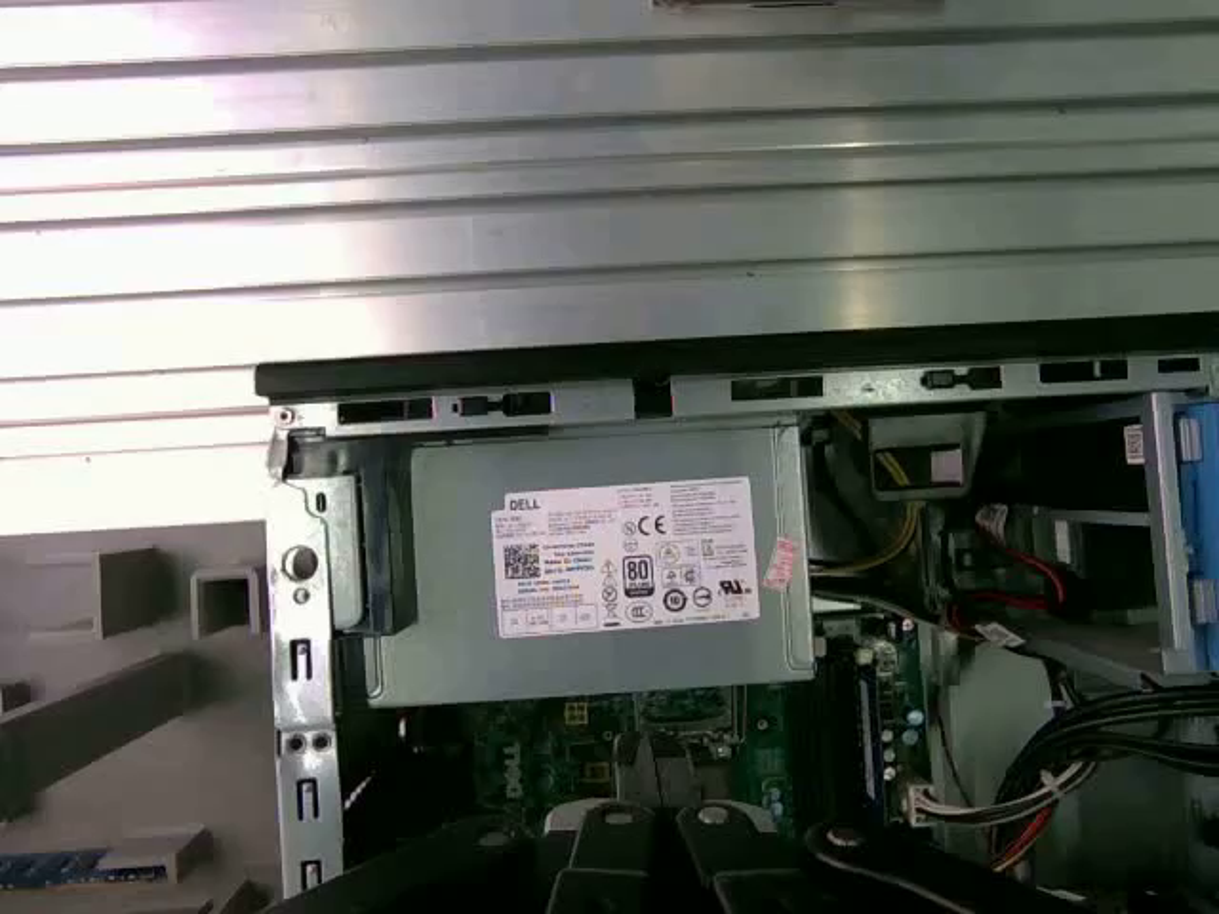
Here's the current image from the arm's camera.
1. Looking at the picture, what's the actual width of the power supply at <589, 574> in cm?
about 7.7 cm
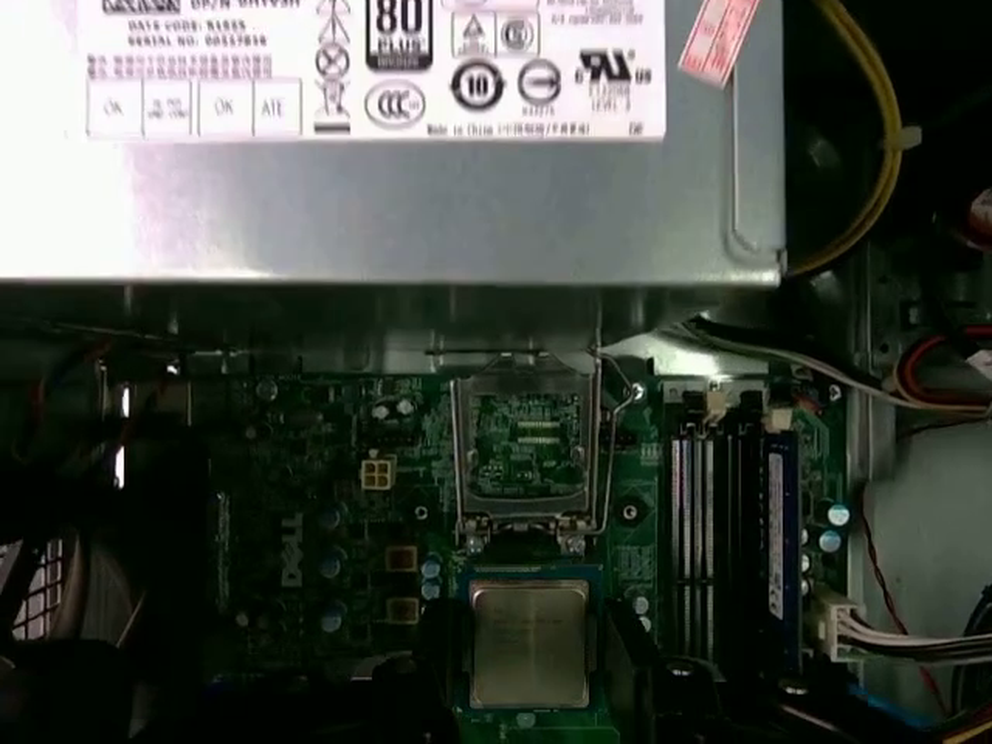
2. Looking at the picture, what's the actual width of the cpu at <530, 642> in cm?
about 2.8 cm
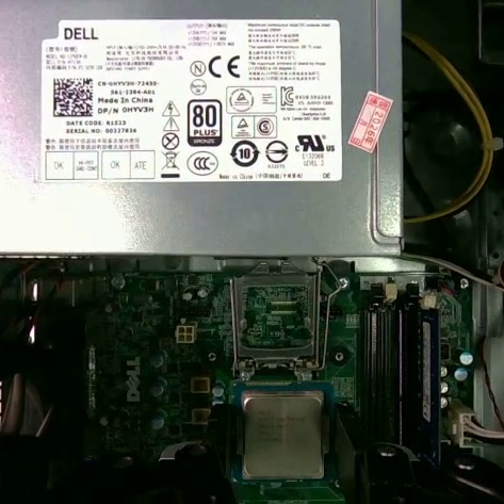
3. Looking at the picture, what's the actual width of the white label at <143, 126> in cm?
about 4.2 cm
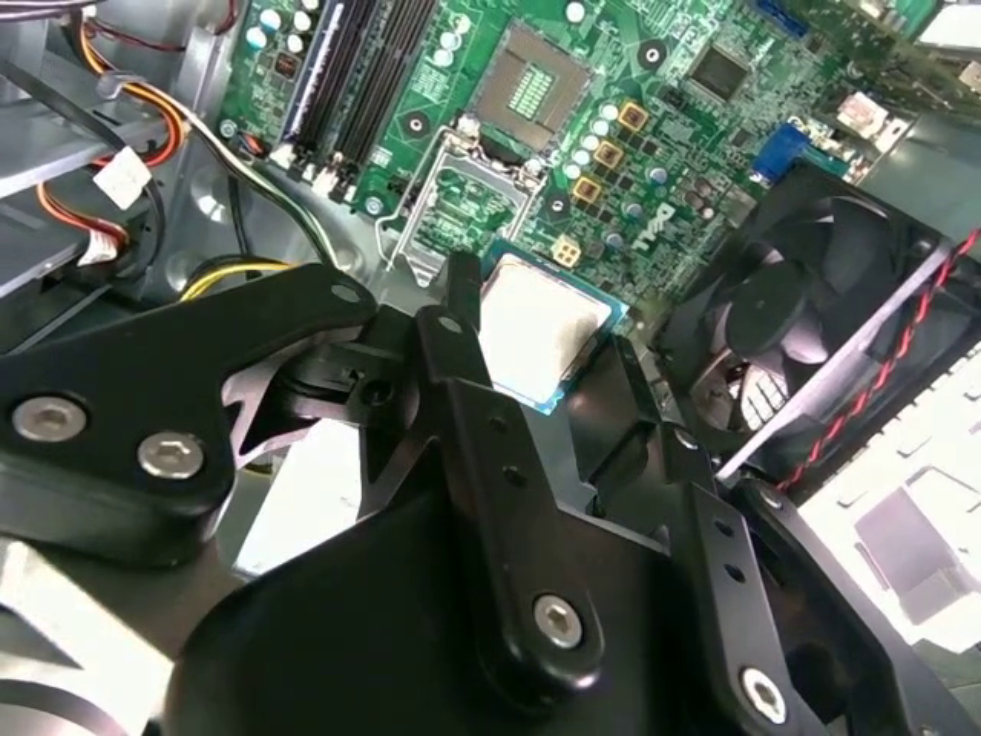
4. Looking at the picture, what's the actual width of the socket at <528, 77> in cm?
about 4.2 cm
